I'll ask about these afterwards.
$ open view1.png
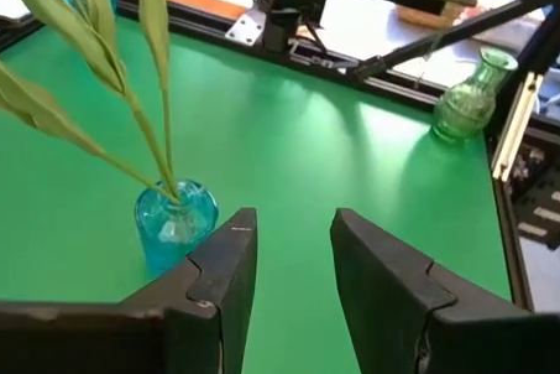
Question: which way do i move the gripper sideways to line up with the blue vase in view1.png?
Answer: left

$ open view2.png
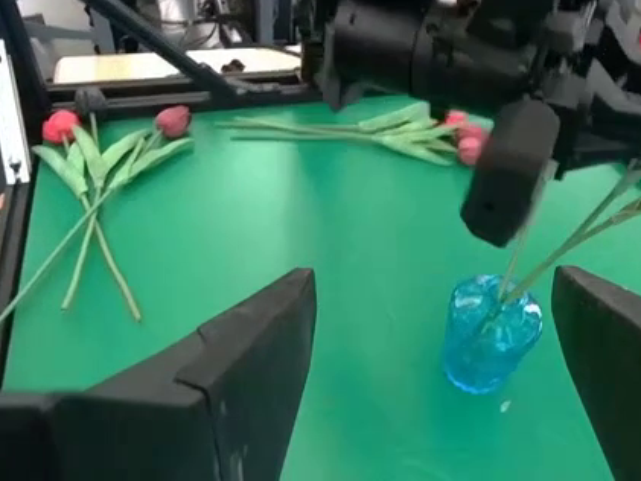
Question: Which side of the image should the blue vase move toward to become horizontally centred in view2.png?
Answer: left

